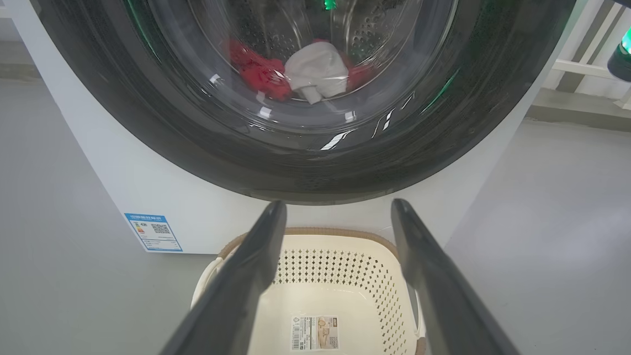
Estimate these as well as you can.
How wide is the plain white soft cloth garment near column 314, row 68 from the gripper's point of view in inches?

I'd put it at 3.3 inches.

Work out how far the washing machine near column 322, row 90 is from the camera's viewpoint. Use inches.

15.6 inches from the camera.

